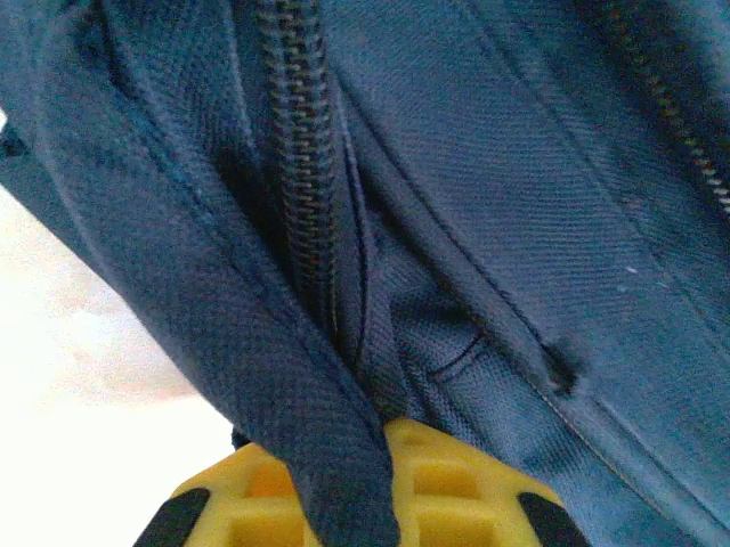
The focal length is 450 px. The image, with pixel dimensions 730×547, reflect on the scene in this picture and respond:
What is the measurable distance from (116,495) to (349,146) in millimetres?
102

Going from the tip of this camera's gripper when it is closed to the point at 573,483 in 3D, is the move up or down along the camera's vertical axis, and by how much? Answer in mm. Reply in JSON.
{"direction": "down", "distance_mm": 25}

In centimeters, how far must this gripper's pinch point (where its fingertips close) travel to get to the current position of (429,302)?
3.6

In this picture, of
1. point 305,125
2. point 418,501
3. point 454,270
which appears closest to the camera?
point 418,501

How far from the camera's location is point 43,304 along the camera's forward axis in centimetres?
10.3

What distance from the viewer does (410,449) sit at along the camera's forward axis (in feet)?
0.251

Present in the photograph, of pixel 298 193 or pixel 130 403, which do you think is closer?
pixel 298 193

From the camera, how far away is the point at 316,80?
83 mm

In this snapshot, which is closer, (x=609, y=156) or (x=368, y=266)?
(x=368, y=266)

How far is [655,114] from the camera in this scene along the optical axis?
12.3cm

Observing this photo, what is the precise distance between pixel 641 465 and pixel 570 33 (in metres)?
0.123

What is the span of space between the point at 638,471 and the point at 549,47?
122mm

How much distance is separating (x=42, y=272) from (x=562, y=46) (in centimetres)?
14.1

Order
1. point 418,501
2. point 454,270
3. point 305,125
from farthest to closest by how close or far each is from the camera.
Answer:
point 454,270 > point 305,125 > point 418,501

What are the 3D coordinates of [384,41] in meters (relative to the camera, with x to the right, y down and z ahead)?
(0.006, -0.053, 0.101)

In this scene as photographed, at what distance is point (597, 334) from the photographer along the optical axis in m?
0.123

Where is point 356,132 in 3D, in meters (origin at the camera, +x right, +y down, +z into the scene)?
(0.000, -0.032, 0.099)

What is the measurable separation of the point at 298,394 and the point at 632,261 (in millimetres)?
107

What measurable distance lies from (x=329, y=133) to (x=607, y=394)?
0.343 feet

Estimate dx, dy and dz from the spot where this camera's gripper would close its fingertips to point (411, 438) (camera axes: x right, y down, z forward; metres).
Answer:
(0.009, -0.005, -0.013)

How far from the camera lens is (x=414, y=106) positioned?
10.4 cm

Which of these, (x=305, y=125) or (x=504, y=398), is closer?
(x=305, y=125)

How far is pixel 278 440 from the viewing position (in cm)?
6.6

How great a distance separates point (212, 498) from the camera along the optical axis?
0.202ft

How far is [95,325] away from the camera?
0.347 ft

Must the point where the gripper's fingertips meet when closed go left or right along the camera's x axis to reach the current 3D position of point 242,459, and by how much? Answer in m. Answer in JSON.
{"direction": "left", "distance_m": 0.019}

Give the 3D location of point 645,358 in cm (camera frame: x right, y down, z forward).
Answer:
(8.4, 2.4, 12.9)
